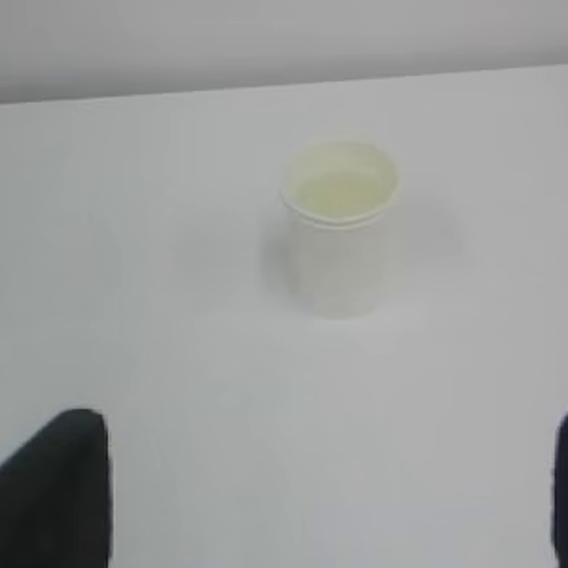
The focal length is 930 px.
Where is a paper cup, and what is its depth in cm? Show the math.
Pixel: (341, 186)
Edge pixels: (328, 315), (345, 141)
Size in pixels = √((345 - 328)² + (315 - 141)²) = 175 px
True size ≈ 9.9 cm
Depth = focal length × true size / size in pixels = 930 × 9.9 / 175 = 52.6 cm
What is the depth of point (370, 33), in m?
0.75
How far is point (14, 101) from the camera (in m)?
0.78
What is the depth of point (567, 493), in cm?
11.0
